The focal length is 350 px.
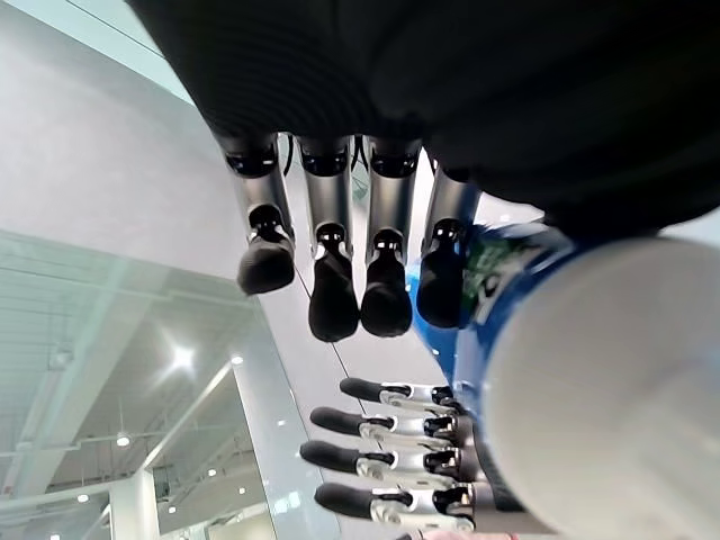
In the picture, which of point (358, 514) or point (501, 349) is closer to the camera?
point (501, 349)

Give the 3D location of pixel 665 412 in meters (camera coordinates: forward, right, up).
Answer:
(0.081, 0.068, -0.028)

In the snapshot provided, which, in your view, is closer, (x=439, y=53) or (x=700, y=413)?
(x=439, y=53)

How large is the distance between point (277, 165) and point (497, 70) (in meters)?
0.07

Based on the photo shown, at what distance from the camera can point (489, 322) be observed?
95 millimetres

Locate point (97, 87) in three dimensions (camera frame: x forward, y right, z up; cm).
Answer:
(123.5, -94.6, 72.0)

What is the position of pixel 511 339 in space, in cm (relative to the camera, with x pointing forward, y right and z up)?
(8.6, 3.5, -1.1)

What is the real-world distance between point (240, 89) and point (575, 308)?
8.3 cm

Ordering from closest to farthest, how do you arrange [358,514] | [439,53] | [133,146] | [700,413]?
[439,53], [700,413], [358,514], [133,146]

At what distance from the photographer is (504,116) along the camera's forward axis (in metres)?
0.06

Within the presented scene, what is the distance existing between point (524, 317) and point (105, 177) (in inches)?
69.09

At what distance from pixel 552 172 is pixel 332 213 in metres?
0.07

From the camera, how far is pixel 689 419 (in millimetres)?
79

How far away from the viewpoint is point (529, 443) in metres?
0.09

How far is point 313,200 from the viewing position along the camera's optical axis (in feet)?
0.38

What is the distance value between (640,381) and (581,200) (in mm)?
45

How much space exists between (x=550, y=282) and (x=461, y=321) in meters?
0.03

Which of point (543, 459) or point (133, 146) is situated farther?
point (133, 146)

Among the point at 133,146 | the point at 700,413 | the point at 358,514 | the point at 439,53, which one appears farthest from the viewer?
the point at 133,146

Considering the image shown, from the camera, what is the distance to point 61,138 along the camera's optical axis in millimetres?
1260

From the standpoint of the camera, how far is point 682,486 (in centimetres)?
8.0

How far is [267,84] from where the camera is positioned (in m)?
0.06

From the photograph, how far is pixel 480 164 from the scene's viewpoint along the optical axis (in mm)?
73
